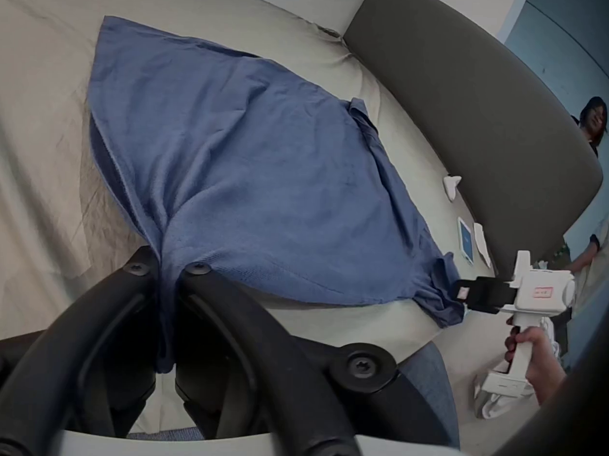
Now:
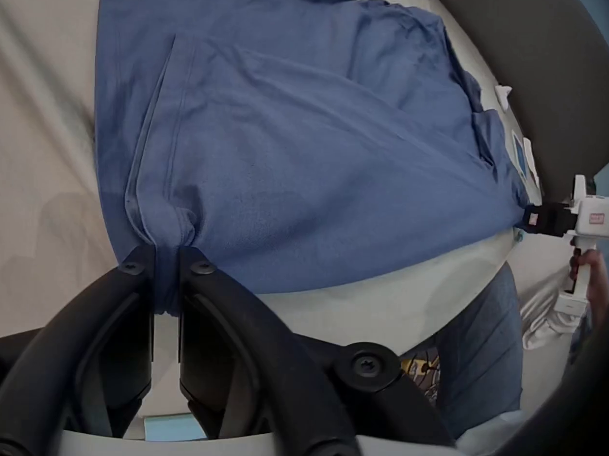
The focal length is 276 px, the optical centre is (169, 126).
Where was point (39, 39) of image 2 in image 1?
[0, 105]
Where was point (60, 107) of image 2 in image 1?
[0, 160]
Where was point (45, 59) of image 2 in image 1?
[0, 122]
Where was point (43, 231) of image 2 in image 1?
out of view
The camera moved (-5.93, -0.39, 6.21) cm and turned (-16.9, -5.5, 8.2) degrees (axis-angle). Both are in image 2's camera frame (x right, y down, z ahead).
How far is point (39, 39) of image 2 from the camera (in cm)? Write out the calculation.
In image 1: (0, 105)
Lens distortion: too large to triangulate
Depth by eye ≈ 21.7 cm
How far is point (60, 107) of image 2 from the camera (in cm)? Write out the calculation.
In image 1: (0, 160)
Lens distortion: too large to triangulate
Depth by eye ≈ 18.6 cm
